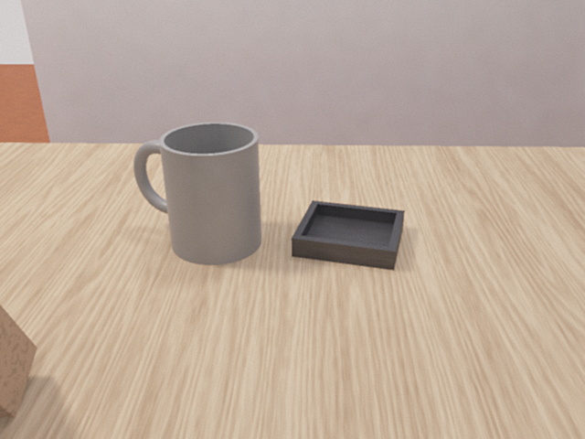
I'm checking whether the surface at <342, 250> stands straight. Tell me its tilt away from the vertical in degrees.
1
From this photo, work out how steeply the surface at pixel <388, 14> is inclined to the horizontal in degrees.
90
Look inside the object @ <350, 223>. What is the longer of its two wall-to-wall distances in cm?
6.3
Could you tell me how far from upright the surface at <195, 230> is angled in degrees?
0
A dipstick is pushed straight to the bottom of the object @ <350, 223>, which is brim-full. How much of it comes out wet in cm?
1.0
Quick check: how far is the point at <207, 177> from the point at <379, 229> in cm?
14.4
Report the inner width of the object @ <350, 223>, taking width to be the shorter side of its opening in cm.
5.4
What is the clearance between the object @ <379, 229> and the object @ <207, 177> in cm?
2.7
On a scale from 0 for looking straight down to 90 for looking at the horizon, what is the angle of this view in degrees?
62
